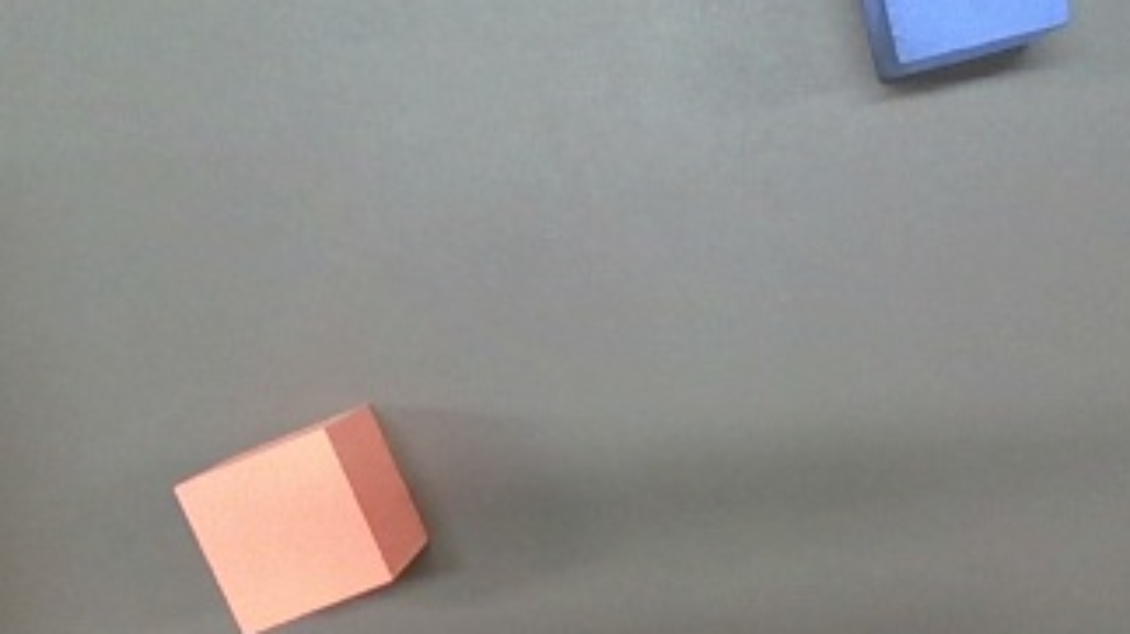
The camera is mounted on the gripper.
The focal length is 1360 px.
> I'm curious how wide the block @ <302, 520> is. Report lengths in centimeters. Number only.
7.7
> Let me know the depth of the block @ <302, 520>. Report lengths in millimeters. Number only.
477
